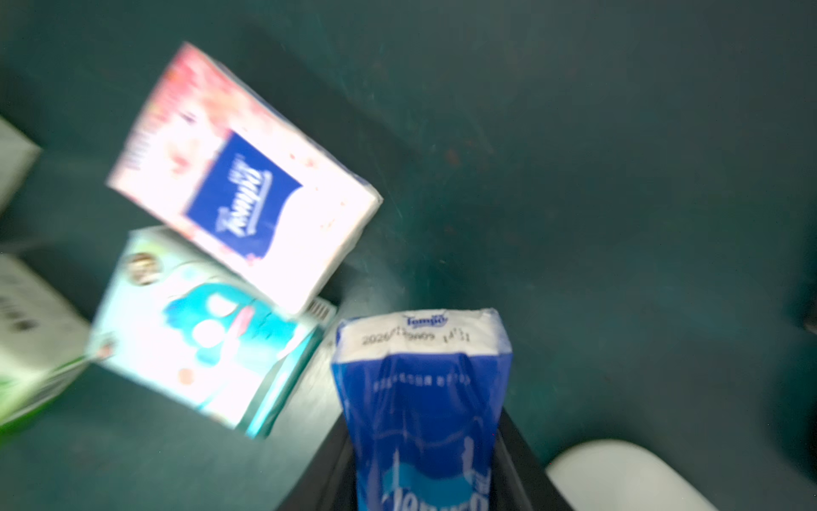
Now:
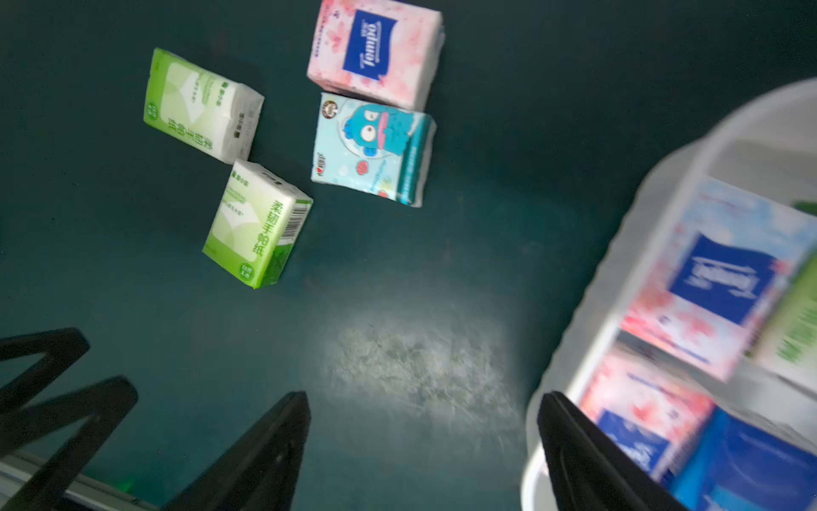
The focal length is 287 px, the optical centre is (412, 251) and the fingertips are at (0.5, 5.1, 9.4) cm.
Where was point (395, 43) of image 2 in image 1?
[288, 220]
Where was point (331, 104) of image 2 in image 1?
[148, 262]
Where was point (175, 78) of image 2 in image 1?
out of view
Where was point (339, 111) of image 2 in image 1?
[163, 278]
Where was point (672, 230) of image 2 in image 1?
out of view
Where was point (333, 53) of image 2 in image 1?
[170, 180]
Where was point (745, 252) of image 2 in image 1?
out of view
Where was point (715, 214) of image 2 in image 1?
out of view
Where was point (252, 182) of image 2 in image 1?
out of view
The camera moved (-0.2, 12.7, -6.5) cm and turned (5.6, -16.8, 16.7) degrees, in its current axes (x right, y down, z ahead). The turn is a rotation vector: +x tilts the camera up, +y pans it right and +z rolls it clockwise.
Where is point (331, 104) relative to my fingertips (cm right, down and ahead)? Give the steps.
Match in image 1: (148, 262)
Lens distortion: small
Without the rotation = (148, 262) rotated by (-5.6, 16.8, -16.7) degrees = (284, 338)
Parallax in y = 338 − 104 = 234 px
Pixels from centre = 338 − 251 = 87 px
Depth = (focal length × move down − pixels from centre × move ahead) / parallax = (287 × 12.7 − 87 × (-6.5)) / 234 = (3644.9 − (-565.5)) / 234 = 4210.4 / 234 = 18.0 cm
Right of the camera ≈ -5.1 cm
Down from the camera ≈ -8.6 cm
From the fingertips = (right, down, depth) − fingertips = (-5.1, -8.6, 18.0) − (0.5, 5.1, 9.4) = (-5.6, -13.7, 8.6) cm
If I closed now, would that point be between the fingertips? no
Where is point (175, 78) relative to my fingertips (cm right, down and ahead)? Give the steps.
Match in image 1: out of view, so can't triangulate
Estimated depth ≈ 20.7 cm
Right of the camera ≈ -17.2 cm
Down from the camera ≈ -11.7 cm
From the fingertips = (right, down, depth) − fingertips = (-17.2, -11.7, 20.7) − (0.5, 5.1, 9.4) = (-17.7, -16.8, 11.3) cm
If I closed now, would that point be between the fingertips? no
